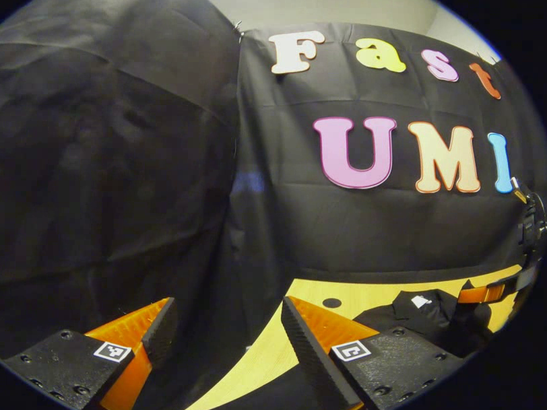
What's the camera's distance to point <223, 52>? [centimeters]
63.3 cm
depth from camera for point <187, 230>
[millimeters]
487 mm
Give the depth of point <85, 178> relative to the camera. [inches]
8.3 in
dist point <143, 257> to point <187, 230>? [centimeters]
16.3 cm
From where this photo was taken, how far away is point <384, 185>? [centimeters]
71.0 cm
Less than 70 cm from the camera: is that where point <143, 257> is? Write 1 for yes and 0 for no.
1
